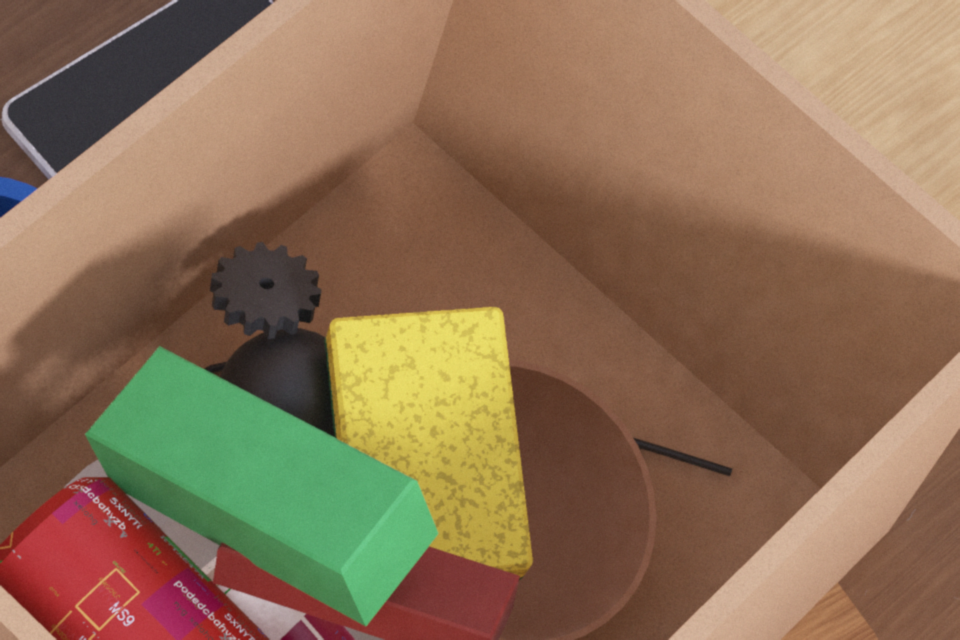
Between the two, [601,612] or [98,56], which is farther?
[98,56]

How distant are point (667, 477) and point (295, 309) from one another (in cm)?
20.1

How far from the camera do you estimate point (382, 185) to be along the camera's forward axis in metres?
1.609

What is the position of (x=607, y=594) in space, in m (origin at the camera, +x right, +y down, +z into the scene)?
(0.055, 0.118, 1.501)

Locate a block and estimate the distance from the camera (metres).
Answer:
(264, 484), 1.297 metres

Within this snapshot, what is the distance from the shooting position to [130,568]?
130.8cm

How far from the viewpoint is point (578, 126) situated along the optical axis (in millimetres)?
1531

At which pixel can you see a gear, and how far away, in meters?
(265, 290), 1.476 meters

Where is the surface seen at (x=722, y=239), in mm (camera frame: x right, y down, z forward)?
(105, -35, 1507)

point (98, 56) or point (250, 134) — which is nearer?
point (250, 134)

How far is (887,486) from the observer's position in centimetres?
142.0

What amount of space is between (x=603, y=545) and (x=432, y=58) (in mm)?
236

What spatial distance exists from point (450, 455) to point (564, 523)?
0.117 meters

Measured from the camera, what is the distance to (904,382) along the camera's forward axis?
147.7 cm

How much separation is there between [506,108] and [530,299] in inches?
3.62

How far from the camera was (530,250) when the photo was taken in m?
1.608

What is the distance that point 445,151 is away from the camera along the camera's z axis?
1.624m

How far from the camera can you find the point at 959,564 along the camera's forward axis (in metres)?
1.575
